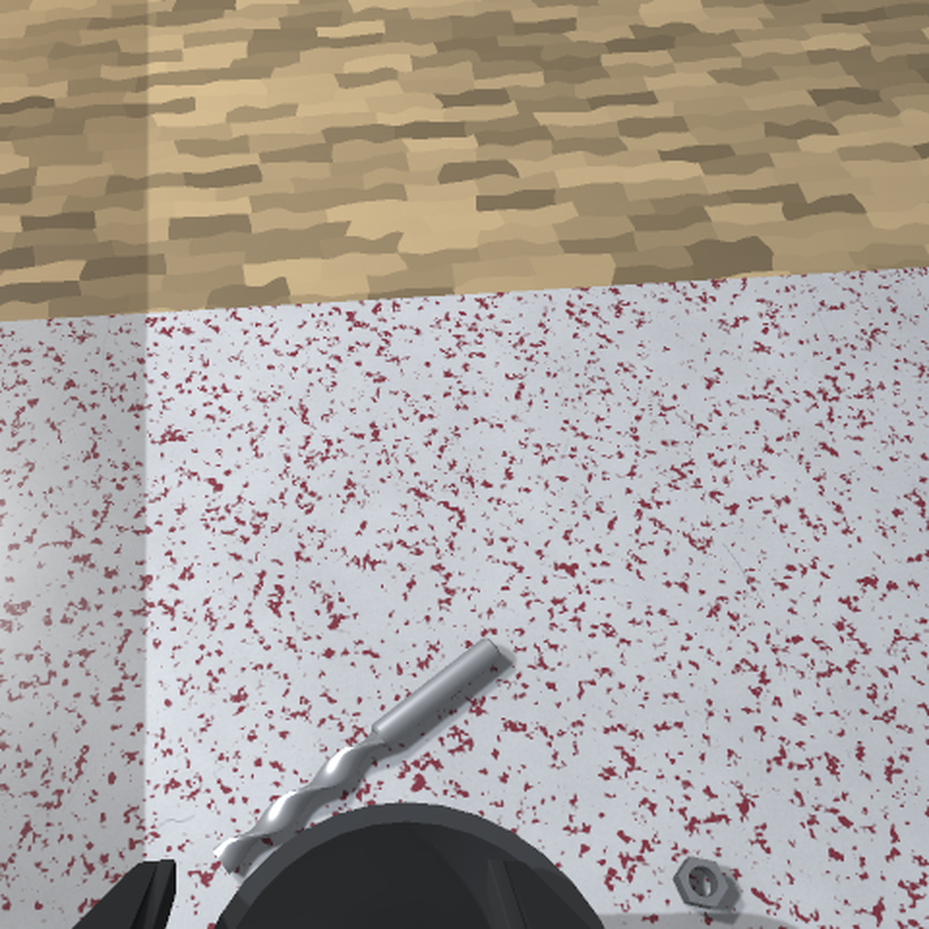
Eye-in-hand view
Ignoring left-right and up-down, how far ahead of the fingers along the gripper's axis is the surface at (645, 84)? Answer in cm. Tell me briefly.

The surface at (645, 84): 24.5 centimeters.

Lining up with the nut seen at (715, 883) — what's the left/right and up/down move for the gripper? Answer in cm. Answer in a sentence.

Move 8.7 centimeters to the right and 4.2 centimeters down.

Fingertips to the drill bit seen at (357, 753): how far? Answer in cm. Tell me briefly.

About 8.5 centimeters from the drill bit seen at (357, 753).

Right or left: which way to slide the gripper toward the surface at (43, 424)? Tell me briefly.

Left for the surface at (43, 424).

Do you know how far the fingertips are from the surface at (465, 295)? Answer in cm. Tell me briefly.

About 20.8 centimeters.

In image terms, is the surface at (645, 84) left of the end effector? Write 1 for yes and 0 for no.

0

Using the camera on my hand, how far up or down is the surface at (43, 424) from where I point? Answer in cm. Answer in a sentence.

Jog 5.6 centimeters up.

